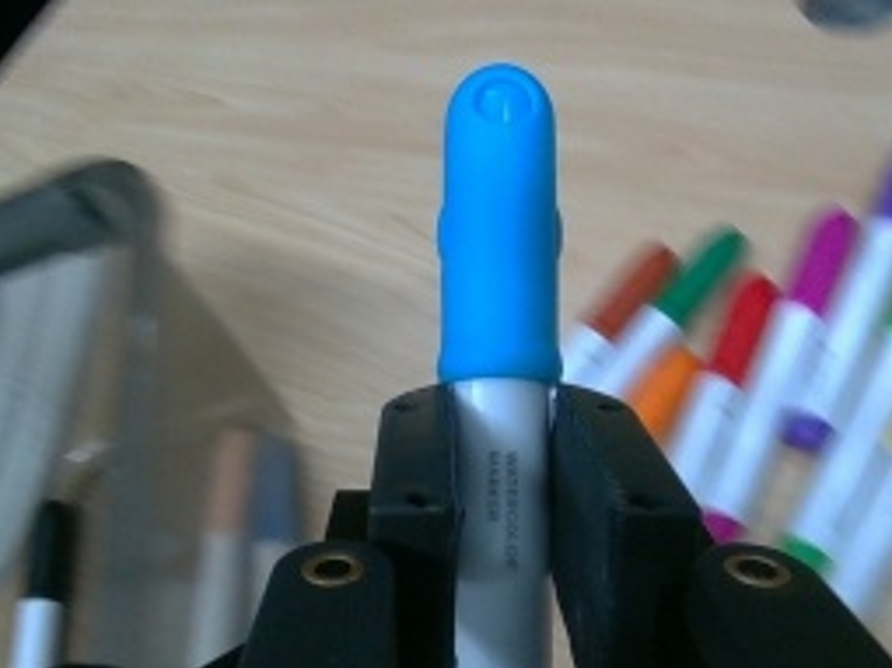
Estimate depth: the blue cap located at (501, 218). About 4.1 in.
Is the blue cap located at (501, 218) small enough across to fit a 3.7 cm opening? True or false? True.
